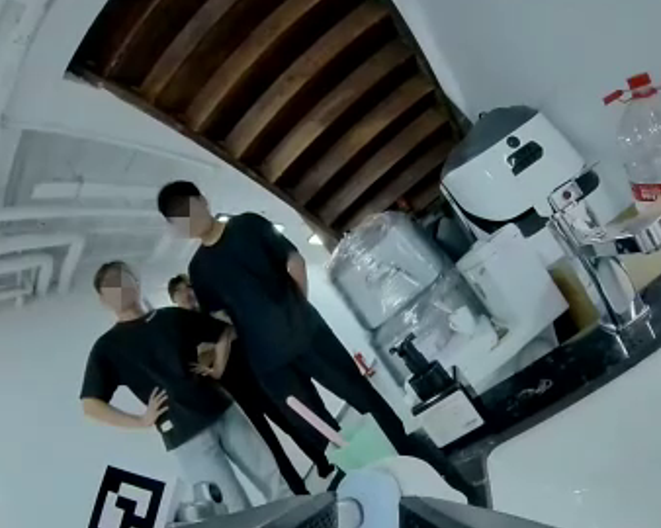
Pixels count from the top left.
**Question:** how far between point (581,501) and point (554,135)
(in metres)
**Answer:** 1.344 metres.

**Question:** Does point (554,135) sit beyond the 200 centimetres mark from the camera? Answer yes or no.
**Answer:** No.

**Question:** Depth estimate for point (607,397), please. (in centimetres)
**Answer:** 18.1 centimetres.

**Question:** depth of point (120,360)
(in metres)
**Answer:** 1.051 metres.

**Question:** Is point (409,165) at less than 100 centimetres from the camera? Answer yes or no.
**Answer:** No.

